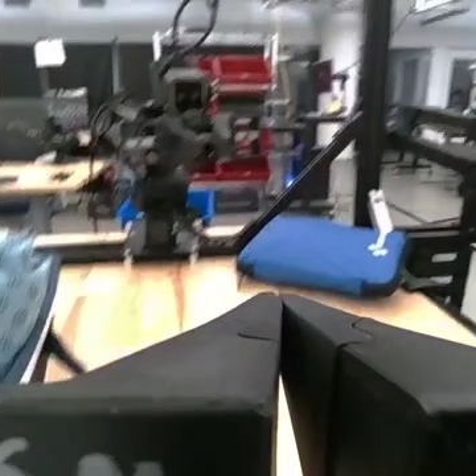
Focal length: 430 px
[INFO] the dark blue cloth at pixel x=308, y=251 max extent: 219 mm.
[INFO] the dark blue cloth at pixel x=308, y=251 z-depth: 610 mm.
